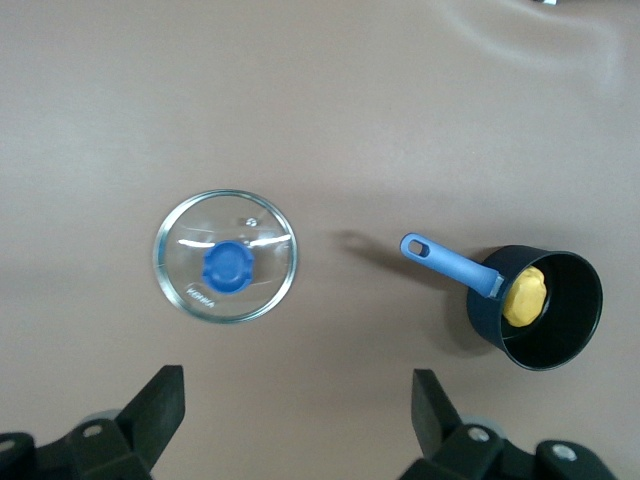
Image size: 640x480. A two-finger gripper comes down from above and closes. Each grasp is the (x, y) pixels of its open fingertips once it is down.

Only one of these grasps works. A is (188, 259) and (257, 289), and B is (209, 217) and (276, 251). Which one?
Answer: A

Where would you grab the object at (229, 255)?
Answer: [[195, 262], [260, 262]]

